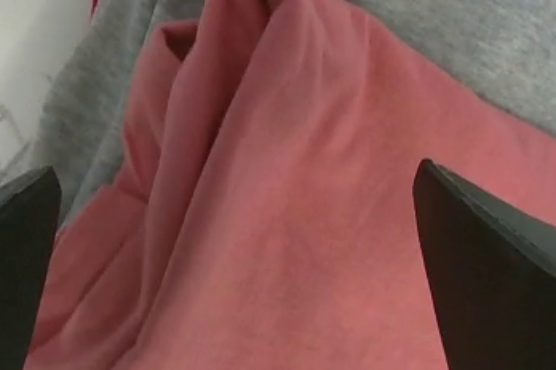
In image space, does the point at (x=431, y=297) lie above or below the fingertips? below
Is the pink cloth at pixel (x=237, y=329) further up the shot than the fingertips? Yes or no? no
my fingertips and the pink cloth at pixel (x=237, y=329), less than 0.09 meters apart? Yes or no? yes
